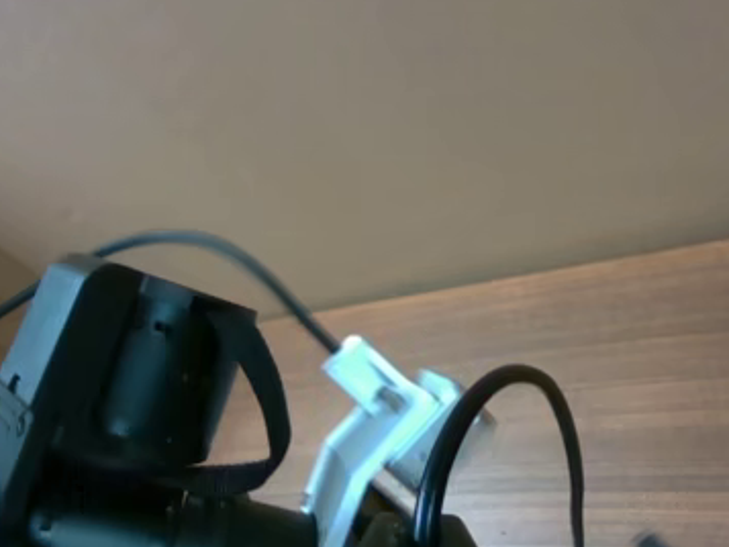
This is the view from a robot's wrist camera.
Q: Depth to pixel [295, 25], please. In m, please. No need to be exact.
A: 0.53
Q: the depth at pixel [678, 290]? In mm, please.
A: 553
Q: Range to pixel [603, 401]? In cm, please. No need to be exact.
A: 53
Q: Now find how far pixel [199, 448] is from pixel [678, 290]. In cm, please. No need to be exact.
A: 46
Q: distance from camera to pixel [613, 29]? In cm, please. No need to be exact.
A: 45
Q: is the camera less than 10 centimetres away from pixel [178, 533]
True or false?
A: False.
